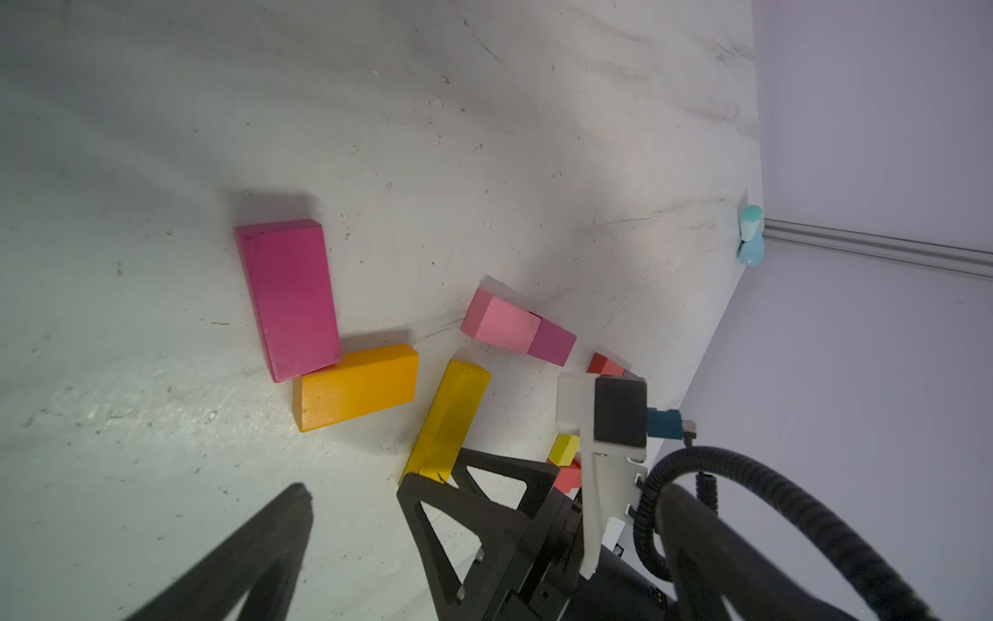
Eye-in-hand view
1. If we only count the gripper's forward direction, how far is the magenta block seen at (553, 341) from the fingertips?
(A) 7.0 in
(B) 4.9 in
A
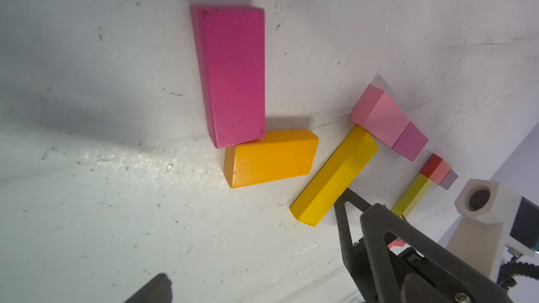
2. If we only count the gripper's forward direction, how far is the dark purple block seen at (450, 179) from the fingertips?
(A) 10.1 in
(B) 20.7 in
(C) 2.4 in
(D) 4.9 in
A
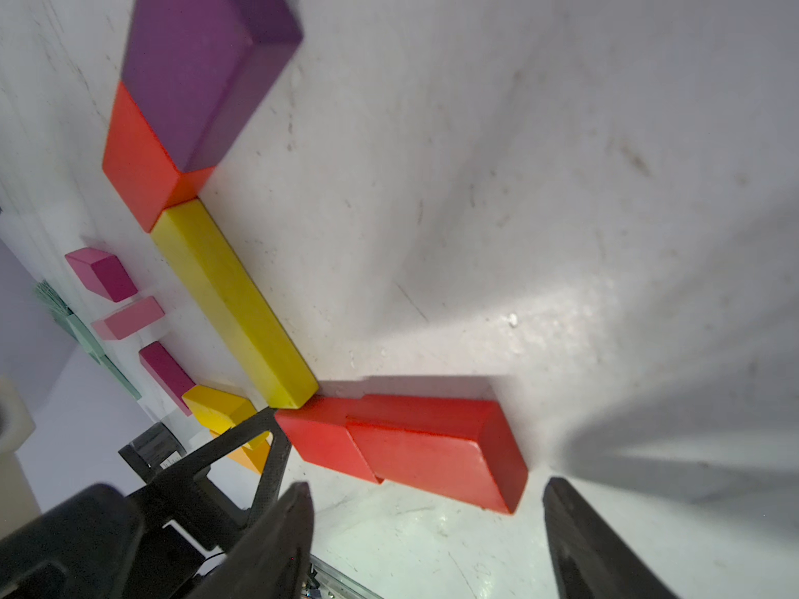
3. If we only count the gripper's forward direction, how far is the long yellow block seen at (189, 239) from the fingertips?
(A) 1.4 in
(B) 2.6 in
B
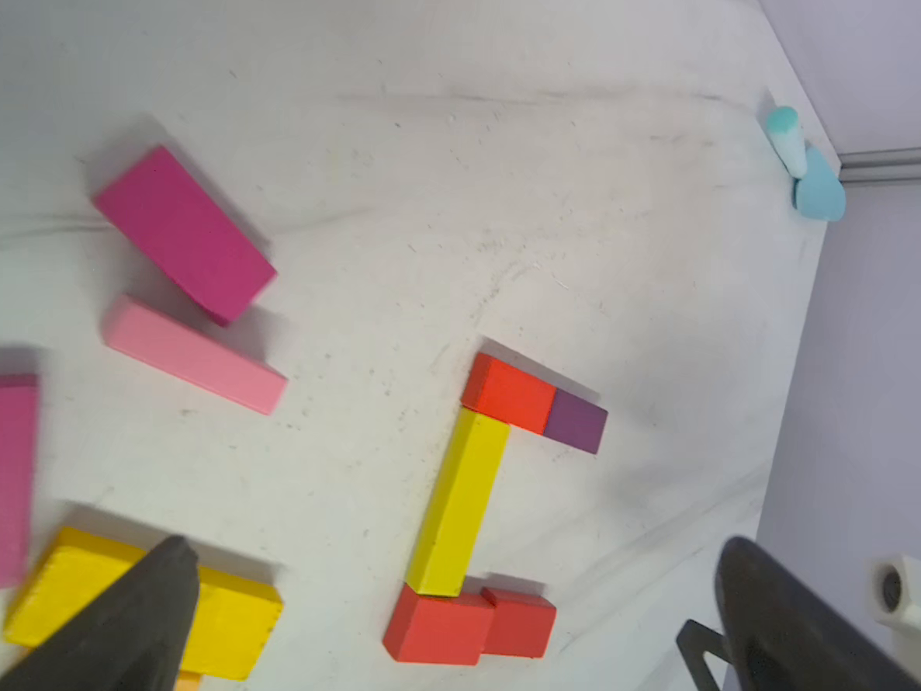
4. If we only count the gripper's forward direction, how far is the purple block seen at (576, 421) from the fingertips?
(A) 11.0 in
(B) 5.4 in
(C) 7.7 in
C
